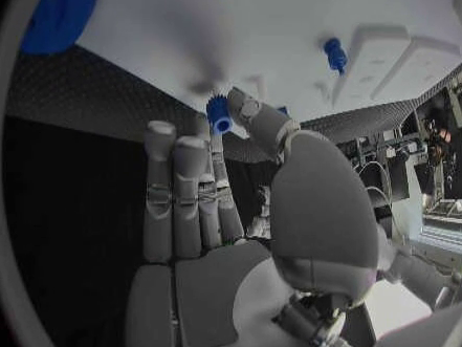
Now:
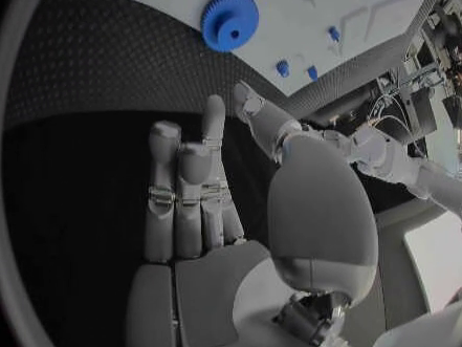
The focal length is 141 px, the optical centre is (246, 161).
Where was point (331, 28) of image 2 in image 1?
[332, 43]
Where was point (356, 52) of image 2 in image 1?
[354, 106]
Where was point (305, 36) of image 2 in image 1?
[269, 37]
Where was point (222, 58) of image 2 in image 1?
[85, 62]
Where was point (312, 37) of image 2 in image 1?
[288, 47]
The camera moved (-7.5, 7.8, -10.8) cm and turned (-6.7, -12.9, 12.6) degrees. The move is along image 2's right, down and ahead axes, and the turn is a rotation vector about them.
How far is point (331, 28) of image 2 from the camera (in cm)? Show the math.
Match in image 1: (332, 43)
Lens distortion: too large to triangulate
Estimated depth ≈ 16.1 cm
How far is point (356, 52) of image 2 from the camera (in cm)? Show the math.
Match in image 1: (354, 106)
Lens distortion: too large to triangulate
Estimated depth ≈ 24.1 cm
